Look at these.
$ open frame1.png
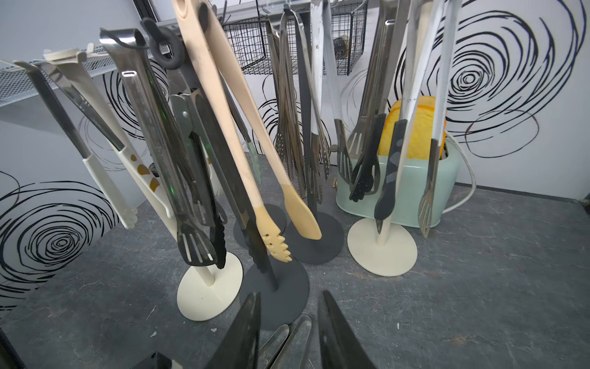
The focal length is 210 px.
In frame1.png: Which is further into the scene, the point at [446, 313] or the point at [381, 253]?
the point at [381, 253]

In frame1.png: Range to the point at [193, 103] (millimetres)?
156 mm

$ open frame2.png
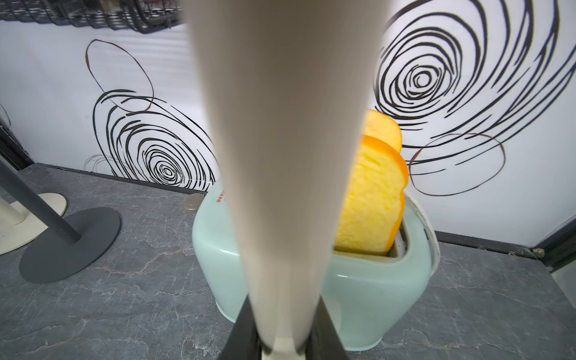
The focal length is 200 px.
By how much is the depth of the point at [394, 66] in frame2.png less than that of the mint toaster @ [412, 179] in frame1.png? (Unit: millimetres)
139 mm

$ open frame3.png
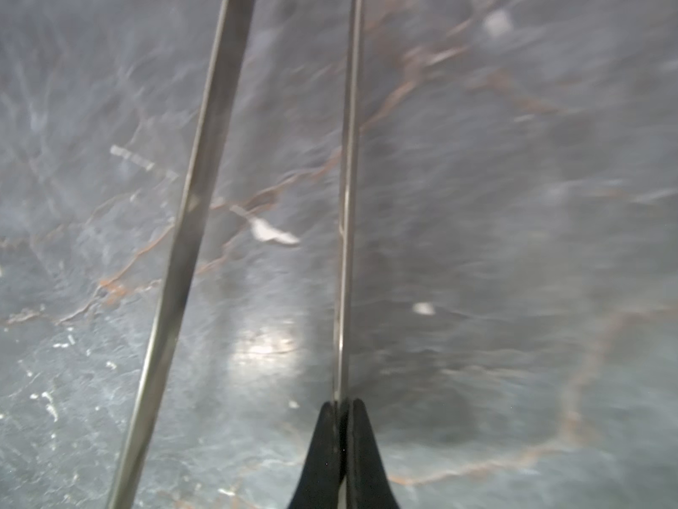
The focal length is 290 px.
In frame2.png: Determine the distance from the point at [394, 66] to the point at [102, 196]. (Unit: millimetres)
589 mm

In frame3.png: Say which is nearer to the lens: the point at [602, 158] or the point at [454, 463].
the point at [602, 158]

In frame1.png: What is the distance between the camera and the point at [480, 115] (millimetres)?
477 mm

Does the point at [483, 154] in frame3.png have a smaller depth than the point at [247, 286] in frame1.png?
yes

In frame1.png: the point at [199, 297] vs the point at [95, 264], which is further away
the point at [95, 264]

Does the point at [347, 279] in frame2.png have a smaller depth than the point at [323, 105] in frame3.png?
no

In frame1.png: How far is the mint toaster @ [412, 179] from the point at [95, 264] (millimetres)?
770 mm

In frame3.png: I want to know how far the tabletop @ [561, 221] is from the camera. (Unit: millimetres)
84 mm

